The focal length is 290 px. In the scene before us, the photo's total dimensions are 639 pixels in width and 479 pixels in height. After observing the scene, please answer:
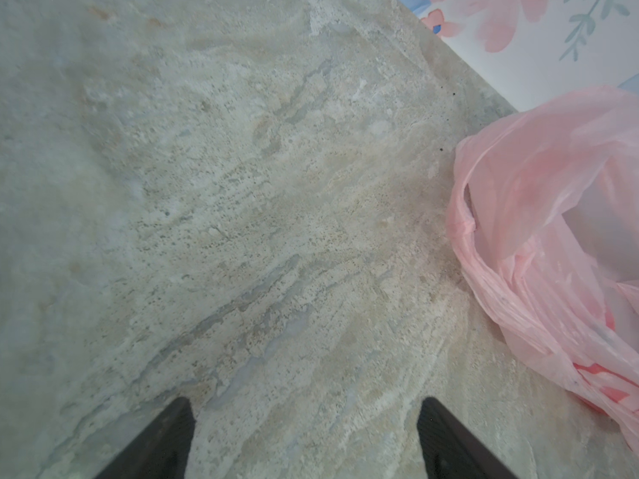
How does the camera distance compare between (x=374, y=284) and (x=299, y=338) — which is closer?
(x=299, y=338)

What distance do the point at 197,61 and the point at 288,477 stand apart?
0.700ft

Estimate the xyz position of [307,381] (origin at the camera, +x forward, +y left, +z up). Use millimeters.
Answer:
(150, 6, -70)

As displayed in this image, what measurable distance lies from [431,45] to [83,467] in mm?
373

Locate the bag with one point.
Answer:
[572, 232]

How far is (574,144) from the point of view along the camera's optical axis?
158 mm

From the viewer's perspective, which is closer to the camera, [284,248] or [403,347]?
[284,248]

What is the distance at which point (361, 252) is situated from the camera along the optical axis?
7.35 inches

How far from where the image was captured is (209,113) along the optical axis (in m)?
0.16

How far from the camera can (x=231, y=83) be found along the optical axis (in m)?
0.17

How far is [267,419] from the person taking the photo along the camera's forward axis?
0.14 m

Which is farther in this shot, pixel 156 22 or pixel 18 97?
pixel 156 22

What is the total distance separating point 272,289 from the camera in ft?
0.50

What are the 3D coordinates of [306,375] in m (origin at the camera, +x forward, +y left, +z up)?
(0.150, 0.007, -0.067)

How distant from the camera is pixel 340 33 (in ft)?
0.76

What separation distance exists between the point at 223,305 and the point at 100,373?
54 mm

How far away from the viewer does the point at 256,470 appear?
0.13m

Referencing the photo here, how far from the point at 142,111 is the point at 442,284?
214 millimetres
